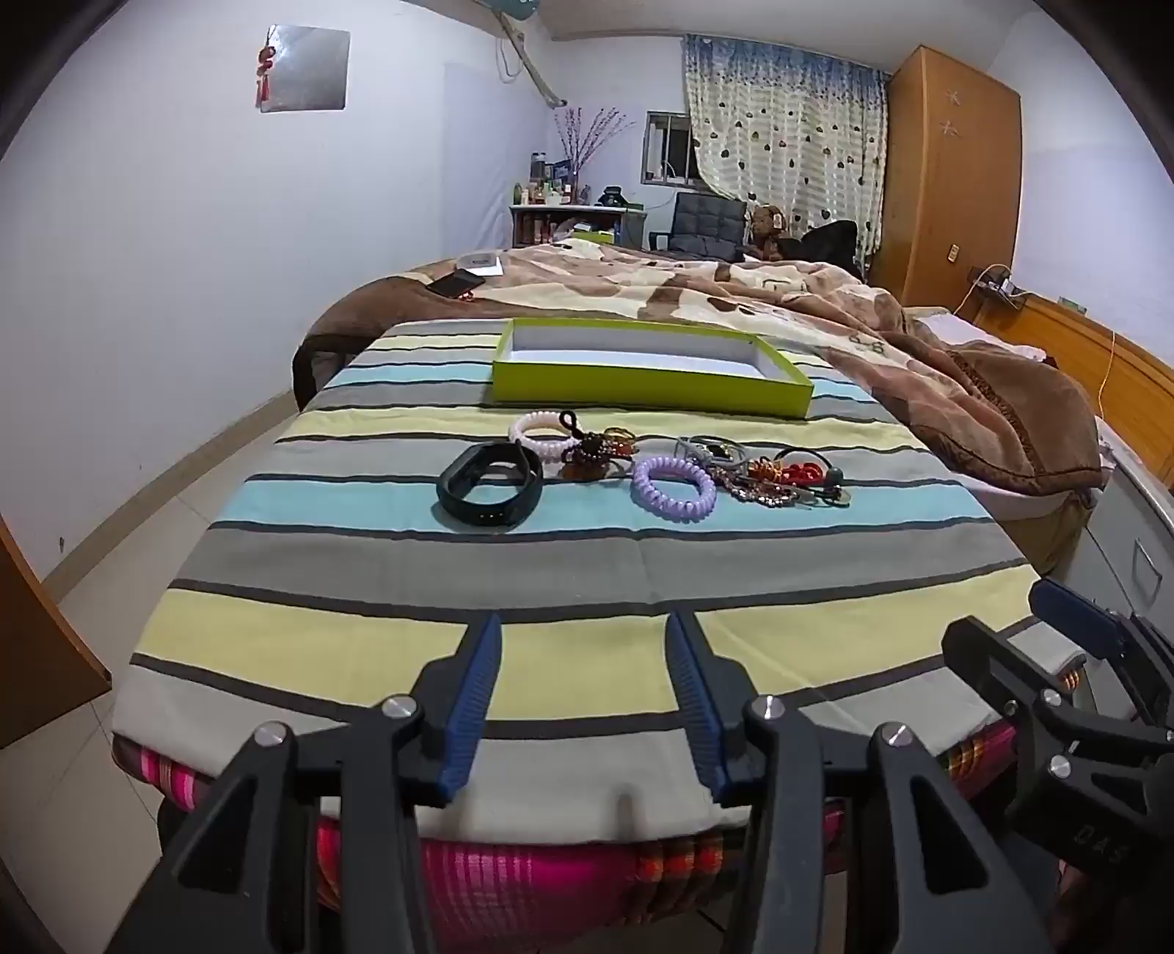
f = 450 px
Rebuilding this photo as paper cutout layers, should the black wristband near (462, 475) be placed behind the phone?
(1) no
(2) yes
1
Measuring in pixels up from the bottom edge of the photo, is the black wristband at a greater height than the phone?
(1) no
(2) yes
1
